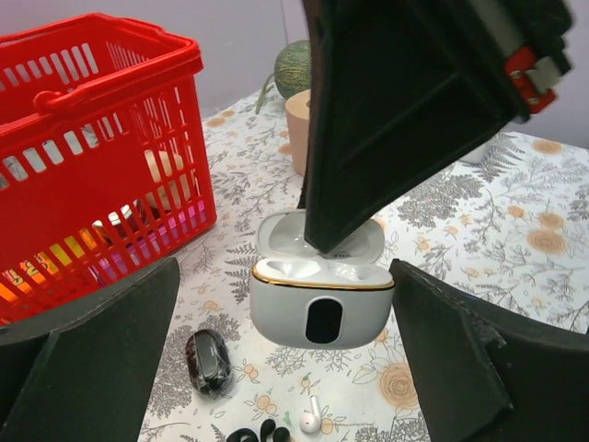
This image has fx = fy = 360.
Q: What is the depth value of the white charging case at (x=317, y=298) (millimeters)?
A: The camera is separated from the white charging case at (x=317, y=298) by 127 mm.
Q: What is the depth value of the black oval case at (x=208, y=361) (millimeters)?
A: The camera is separated from the black oval case at (x=208, y=361) by 341 mm.
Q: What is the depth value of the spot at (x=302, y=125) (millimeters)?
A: The camera is separated from the spot at (x=302, y=125) by 506 mm.
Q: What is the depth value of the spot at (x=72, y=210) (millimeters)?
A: The camera is separated from the spot at (x=72, y=210) by 352 mm.
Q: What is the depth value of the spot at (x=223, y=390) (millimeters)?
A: The camera is separated from the spot at (x=223, y=390) by 342 mm.
